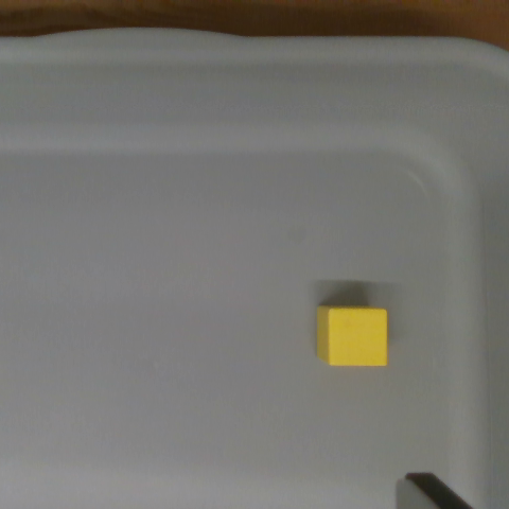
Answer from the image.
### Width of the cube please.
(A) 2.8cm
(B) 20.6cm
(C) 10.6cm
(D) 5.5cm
(D)

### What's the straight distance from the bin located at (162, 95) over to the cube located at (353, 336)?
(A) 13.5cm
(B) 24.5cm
(B)

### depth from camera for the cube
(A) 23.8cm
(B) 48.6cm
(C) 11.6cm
(B)

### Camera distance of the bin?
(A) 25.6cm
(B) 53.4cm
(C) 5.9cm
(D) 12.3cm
(B)

